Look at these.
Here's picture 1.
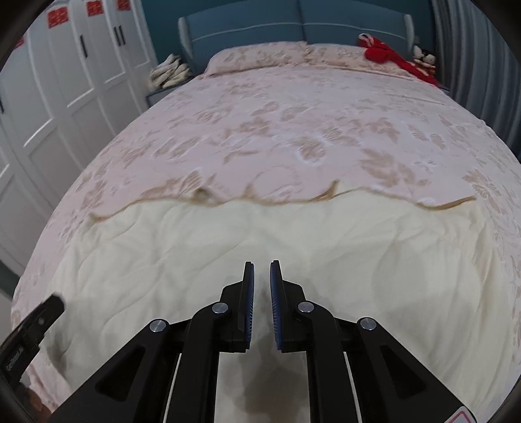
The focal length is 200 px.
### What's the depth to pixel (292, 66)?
96.3 centimeters

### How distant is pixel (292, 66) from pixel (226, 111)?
77.8 centimeters

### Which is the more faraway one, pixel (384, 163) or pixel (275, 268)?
Pixel (384, 163)

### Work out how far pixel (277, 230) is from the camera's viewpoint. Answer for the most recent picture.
20.1 centimeters

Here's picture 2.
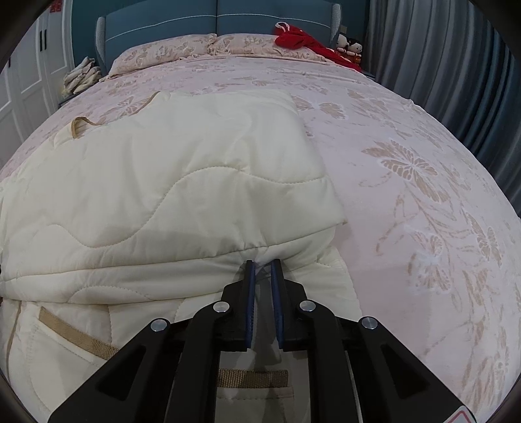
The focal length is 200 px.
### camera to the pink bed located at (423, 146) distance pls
28.1 centimeters

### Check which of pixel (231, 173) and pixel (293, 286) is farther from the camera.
Pixel (231, 173)

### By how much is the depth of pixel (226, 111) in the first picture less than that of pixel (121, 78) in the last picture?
11.0 centimeters

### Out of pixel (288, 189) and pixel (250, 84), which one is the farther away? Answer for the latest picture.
Pixel (250, 84)

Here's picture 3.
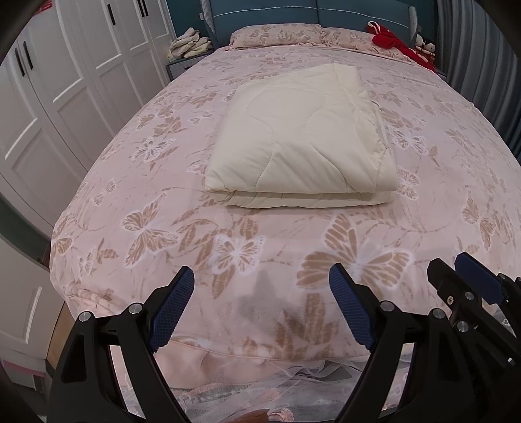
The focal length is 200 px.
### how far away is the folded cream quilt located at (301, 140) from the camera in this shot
20.5 centimeters

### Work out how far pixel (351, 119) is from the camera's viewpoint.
20.8 centimeters

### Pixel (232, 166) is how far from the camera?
22.4 centimeters

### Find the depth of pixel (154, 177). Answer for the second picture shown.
10.6 centimeters

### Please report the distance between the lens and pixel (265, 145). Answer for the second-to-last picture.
12.6 centimeters

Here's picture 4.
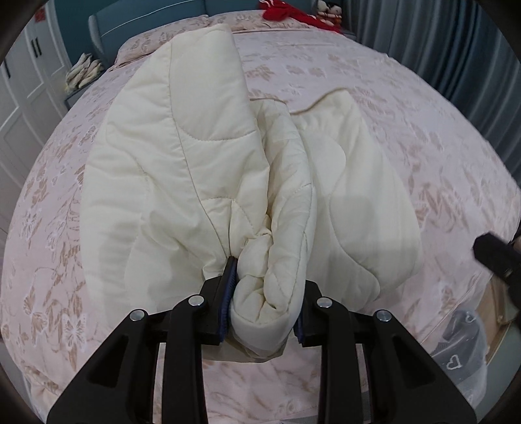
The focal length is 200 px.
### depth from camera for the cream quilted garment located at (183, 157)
11.5 centimeters

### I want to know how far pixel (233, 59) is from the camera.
11.1 centimeters

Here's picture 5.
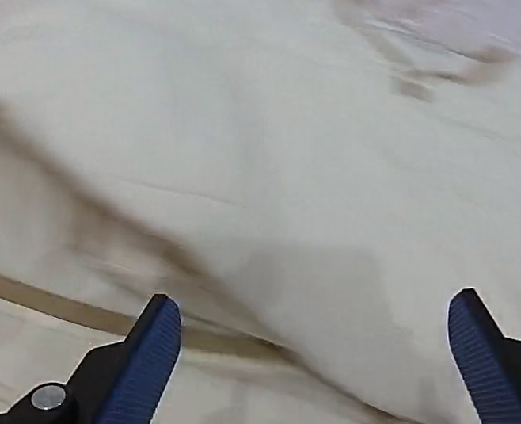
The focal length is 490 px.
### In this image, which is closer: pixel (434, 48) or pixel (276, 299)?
Pixel (276, 299)

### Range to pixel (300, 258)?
23.7 centimeters

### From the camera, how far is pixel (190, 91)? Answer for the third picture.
61.6 centimeters

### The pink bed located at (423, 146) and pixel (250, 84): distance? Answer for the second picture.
38.9 centimeters

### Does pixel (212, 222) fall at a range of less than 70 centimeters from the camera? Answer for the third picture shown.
Yes

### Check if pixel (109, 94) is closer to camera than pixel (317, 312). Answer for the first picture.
No

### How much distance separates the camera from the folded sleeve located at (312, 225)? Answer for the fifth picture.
24.8 centimeters

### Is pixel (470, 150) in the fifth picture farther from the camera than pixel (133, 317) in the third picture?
Yes

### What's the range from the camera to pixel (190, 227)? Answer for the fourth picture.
11.1 centimeters

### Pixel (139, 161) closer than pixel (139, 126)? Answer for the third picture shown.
Yes

